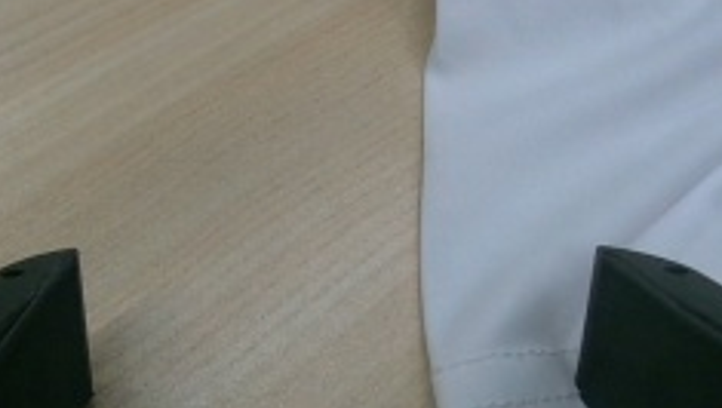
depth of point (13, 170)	4.8 in
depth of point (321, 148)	5.3 in
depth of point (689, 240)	4.4 in
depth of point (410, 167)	5.3 in
